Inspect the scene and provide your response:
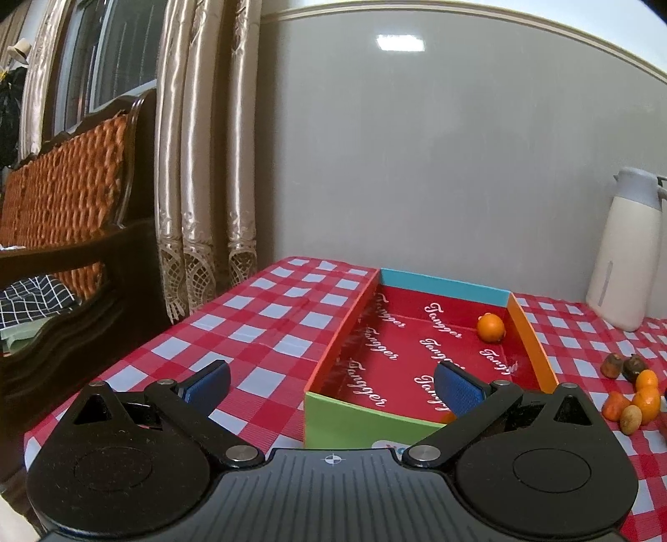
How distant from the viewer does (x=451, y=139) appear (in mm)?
481

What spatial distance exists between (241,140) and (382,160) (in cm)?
26.7

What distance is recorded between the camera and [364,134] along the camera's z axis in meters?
0.529

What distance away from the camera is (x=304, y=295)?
42.4 centimetres

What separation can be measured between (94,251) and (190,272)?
0.210 meters

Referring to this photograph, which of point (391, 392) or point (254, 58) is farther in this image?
point (254, 58)

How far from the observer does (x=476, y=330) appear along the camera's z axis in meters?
0.349

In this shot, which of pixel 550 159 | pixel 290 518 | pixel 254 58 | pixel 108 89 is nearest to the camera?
pixel 290 518

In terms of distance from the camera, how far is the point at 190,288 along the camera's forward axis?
561 mm

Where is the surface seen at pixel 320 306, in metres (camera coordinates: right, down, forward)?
(-0.017, 0.023, 0.399)

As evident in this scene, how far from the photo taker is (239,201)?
1.852 ft

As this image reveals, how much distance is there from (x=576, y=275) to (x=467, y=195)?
0.275 meters

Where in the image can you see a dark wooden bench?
[63,233]

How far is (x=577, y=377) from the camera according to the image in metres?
0.257

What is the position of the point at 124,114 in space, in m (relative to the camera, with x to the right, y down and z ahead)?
(-0.530, -0.438, 0.564)

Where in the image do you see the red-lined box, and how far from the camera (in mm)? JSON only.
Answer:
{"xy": [420, 354], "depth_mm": 301}

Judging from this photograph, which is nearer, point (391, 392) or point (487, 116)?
point (391, 392)

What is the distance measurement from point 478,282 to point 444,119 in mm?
309

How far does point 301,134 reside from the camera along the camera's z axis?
56.5 cm
